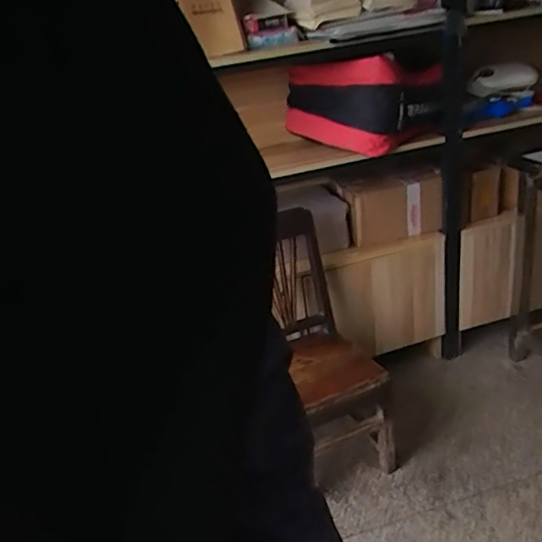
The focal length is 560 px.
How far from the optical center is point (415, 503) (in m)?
1.431

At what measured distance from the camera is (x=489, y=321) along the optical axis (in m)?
1.890

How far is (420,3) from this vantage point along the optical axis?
5.758 feet

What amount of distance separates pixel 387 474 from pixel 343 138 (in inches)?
38.32

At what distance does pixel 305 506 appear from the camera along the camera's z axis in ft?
1.305

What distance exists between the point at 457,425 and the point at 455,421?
1.3 cm

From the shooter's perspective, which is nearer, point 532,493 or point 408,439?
point 532,493

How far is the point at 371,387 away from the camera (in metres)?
1.388

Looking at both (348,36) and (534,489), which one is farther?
(348,36)

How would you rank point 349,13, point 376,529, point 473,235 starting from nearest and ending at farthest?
point 376,529, point 349,13, point 473,235

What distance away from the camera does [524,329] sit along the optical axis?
183.5 cm

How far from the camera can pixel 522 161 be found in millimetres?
1660

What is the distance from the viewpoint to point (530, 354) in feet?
6.012

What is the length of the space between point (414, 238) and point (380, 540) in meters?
0.907

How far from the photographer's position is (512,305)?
1.887 meters

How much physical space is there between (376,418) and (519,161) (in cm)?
86.5

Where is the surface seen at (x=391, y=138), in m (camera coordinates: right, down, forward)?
(0.350, -0.387, 1.620)

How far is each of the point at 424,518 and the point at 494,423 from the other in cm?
39.7

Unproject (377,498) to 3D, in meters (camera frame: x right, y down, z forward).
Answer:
(0.277, 0.590, 1.445)

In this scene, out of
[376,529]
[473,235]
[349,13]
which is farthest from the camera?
[473,235]

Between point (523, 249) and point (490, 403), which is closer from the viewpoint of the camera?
point (490, 403)

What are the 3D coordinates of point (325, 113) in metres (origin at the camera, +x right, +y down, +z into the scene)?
(0.174, -0.503, 1.778)

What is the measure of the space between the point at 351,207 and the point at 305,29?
542 mm
